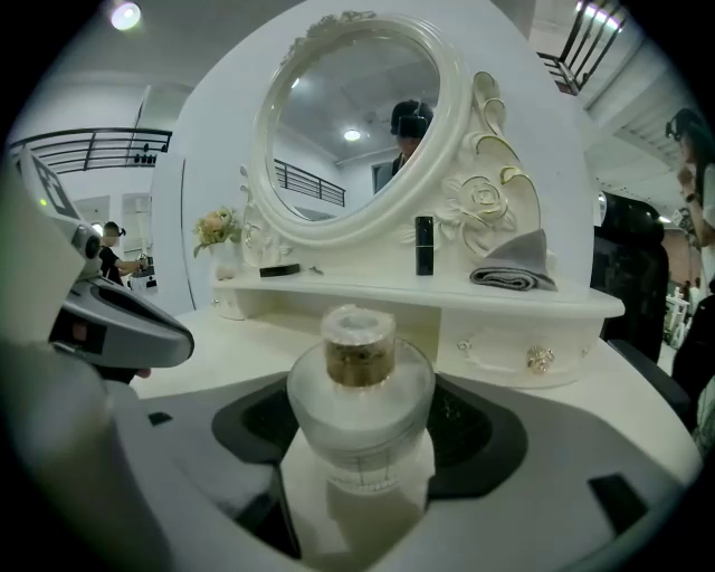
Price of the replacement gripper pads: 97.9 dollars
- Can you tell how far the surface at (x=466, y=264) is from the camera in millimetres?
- 209 mm
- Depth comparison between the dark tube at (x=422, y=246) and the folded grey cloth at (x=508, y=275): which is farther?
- The dark tube
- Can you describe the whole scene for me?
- A gripper holds a clear glass bottle with a gold-coloured neck in front of a white vanity table with an ornate oval mirror. On the vanity's shelf are a small vase of flowers, a dark upright tube, a small dark flat item and a folded grey cloth. People and railings can be seen in the bright room behind.
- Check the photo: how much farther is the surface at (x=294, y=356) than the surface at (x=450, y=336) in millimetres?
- 68 mm
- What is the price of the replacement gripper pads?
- The replacement gripper pads cost 97.9 dollars.
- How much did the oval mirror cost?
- The photo doesn't show what the mirror cost, so I can't tell.
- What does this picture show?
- It shows a gripper around a glass bottle at a white dressing table with an oval mirror and a few small items on its shelf.
